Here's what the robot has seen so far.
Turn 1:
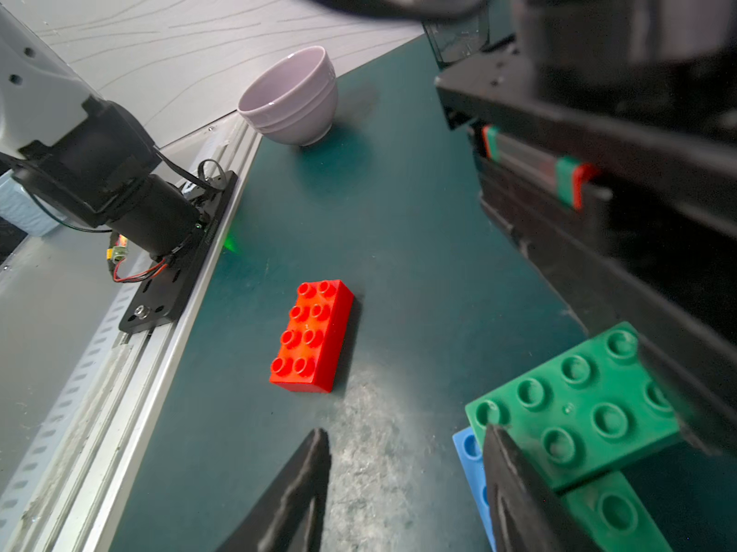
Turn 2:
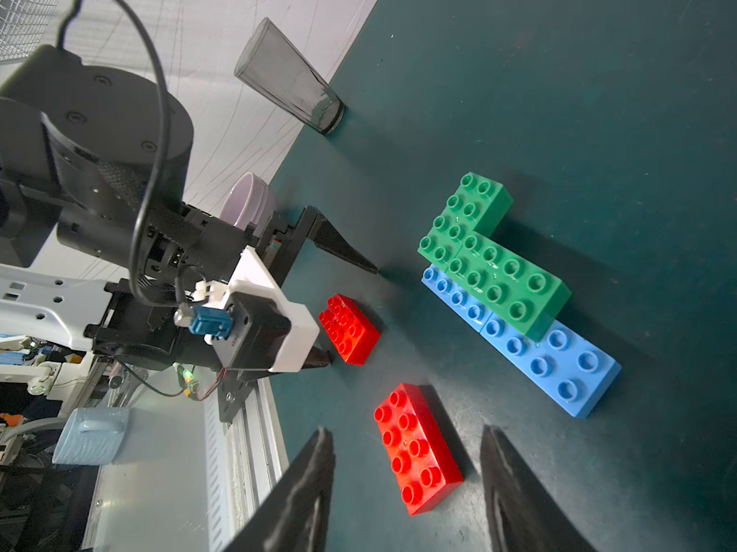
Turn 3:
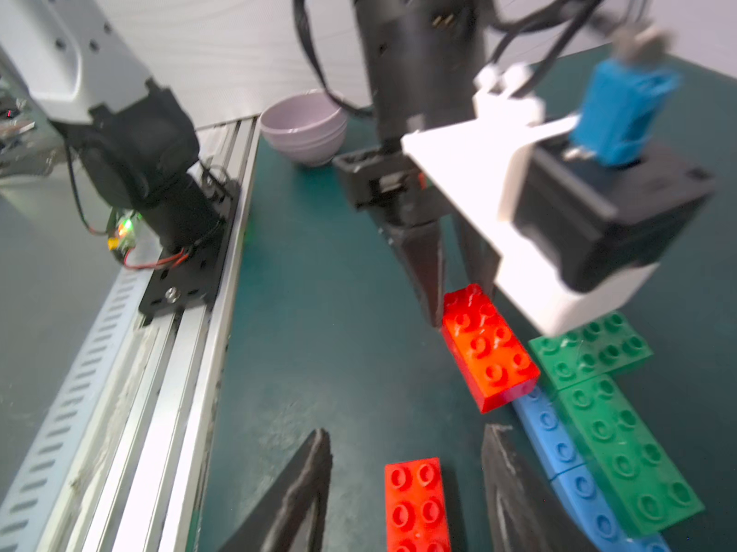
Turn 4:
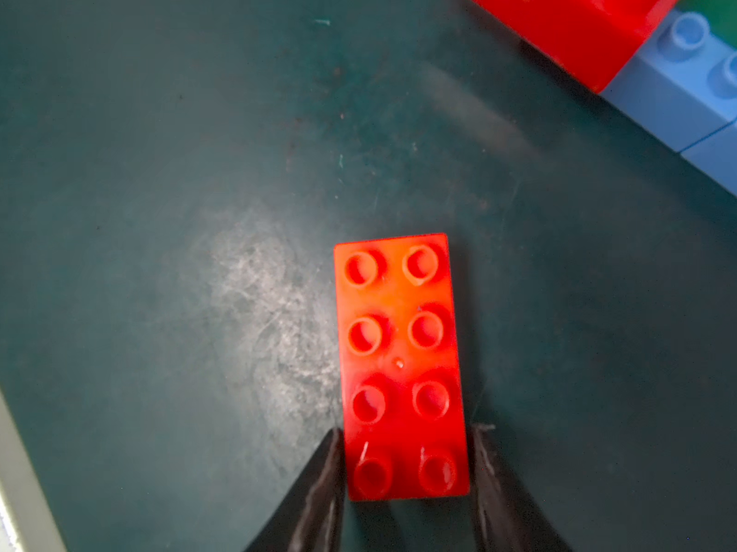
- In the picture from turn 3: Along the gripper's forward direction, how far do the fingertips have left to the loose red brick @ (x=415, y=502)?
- approximately 4.0 centimetres
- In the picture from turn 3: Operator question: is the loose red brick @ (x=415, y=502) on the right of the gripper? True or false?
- true
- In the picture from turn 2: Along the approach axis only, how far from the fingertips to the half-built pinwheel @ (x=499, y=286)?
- approximately 8.7 centimetres
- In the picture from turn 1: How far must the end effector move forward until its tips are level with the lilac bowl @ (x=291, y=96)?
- approximately 29.6 centimetres
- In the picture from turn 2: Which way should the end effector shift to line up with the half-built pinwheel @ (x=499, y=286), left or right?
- right
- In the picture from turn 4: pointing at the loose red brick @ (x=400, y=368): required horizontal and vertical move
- 0.1 centimetres to the right, then 2.7 centimetres up
